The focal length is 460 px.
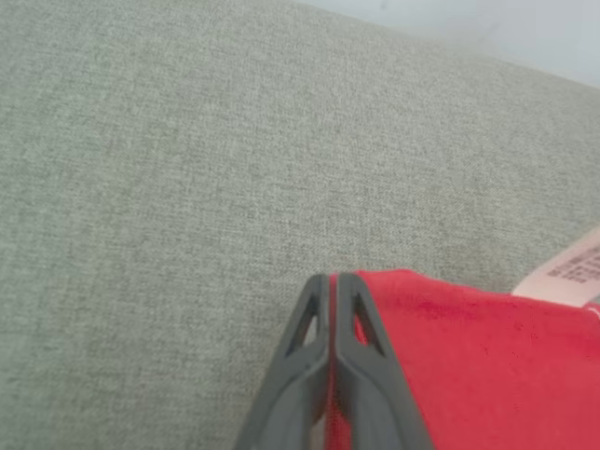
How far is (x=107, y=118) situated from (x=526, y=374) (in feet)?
0.478

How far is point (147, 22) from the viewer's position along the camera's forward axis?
17.9 cm

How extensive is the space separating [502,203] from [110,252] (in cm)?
13.2

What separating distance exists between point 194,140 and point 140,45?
5.1 centimetres

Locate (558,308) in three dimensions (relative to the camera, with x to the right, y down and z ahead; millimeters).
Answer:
(78, 25, 132)

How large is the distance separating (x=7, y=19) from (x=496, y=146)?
7.39 inches

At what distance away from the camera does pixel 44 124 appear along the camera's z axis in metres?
0.140

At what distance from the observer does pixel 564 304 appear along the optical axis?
131 mm

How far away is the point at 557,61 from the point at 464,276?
390 mm

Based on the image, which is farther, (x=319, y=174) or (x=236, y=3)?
(x=236, y=3)

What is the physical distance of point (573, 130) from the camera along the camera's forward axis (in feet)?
0.672

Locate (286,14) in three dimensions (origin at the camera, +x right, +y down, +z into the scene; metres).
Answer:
(-0.006, -0.093, 0.205)

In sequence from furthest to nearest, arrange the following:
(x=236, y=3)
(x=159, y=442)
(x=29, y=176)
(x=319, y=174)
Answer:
(x=236, y=3) > (x=319, y=174) > (x=29, y=176) > (x=159, y=442)

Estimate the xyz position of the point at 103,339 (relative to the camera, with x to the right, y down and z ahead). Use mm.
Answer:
(-46, 27, 108)

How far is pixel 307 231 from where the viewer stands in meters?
0.137

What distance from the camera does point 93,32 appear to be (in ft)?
0.554

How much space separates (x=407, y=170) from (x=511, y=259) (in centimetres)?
4.7

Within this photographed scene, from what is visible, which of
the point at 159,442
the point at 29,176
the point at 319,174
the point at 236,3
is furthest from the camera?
the point at 236,3

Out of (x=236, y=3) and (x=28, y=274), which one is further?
(x=236, y=3)

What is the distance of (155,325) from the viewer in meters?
0.112

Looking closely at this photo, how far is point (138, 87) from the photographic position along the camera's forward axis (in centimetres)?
15.7

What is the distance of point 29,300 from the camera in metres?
0.110

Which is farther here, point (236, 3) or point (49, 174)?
point (236, 3)
